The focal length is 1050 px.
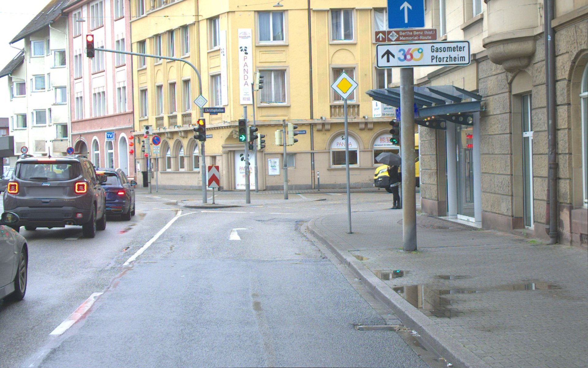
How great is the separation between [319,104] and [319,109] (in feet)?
1.01

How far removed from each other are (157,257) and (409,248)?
4.12m

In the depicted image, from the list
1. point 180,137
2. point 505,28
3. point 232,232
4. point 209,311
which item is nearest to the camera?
point 209,311

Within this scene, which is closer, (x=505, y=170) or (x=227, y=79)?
(x=505, y=170)

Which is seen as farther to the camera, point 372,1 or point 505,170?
point 372,1

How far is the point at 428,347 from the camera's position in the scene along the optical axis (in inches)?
374

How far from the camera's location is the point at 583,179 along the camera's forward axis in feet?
52.9

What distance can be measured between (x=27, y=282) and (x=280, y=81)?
46659 millimetres

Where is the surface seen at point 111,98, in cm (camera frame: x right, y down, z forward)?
(-1348, -603, 7826)

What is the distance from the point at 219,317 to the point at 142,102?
62.3 meters

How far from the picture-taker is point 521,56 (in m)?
18.1

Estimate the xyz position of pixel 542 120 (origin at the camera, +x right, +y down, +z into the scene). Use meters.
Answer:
(4.53, -1.08, 18.99)

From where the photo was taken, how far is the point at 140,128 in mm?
72532

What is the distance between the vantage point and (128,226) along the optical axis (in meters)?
25.0

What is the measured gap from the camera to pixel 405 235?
809 inches

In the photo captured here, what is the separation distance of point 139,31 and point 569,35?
58.0 m

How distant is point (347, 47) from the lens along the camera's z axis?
5706 centimetres

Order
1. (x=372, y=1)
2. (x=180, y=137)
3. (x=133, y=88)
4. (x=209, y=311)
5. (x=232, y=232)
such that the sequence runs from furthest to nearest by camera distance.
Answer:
(x=133, y=88) → (x=180, y=137) → (x=372, y=1) → (x=232, y=232) → (x=209, y=311)

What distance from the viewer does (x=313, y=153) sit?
188ft

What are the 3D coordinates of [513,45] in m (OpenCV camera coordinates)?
(3.86, -2.32, 18.30)

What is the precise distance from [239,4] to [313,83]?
5814 mm

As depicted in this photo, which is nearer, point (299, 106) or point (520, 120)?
point (520, 120)

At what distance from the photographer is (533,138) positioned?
1952 centimetres
